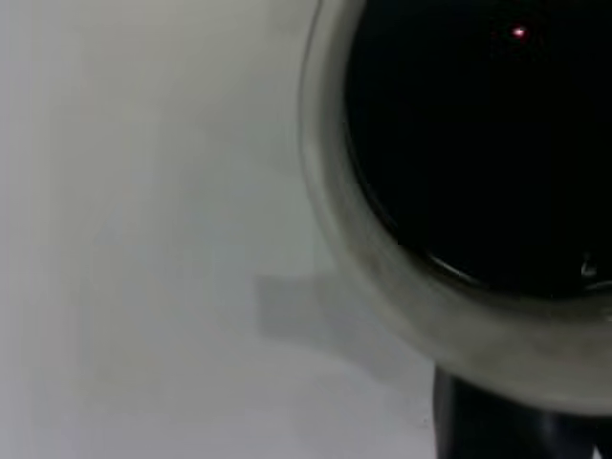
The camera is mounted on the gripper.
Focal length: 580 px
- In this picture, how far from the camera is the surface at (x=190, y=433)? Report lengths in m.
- 0.232 m
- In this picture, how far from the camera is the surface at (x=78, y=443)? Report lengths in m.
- 0.245 m
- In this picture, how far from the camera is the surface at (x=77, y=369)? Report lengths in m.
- 0.232 m
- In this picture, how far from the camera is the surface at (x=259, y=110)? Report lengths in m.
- 0.182 m
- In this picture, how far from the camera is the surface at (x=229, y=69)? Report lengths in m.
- 0.179 m
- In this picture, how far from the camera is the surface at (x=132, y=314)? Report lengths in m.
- 0.219 m
